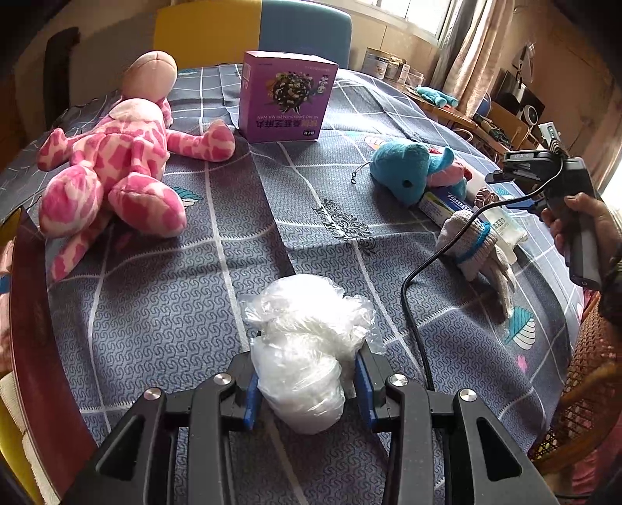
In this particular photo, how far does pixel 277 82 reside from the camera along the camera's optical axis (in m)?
0.204

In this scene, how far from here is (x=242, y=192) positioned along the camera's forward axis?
0.660 feet

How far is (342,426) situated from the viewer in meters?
0.108

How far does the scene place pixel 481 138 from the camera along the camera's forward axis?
1170mm

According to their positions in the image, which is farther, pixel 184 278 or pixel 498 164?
pixel 498 164

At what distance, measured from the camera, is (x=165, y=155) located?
14.9 cm

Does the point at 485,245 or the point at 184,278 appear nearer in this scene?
the point at 184,278

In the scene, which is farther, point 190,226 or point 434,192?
point 434,192

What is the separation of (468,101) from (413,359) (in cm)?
173.9

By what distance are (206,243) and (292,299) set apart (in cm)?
9.3

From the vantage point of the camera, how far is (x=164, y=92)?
18.6cm

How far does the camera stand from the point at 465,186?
0.834 ft

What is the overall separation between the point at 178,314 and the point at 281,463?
0.104m

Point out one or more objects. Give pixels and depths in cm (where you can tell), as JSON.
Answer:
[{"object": "pink plush", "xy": [113, 171]}, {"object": "tabletop", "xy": [156, 311], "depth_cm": 12.5}, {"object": "closed purple box", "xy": [286, 103], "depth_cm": 23.2}, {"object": "crumpled clear plastic bag", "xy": [307, 350]}]

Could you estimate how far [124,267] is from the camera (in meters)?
0.140

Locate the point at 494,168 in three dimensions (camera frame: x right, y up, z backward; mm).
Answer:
(521, 287, -471)

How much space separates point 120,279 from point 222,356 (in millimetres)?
99

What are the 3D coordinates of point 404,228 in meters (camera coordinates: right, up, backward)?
(0.096, 0.043, -0.222)
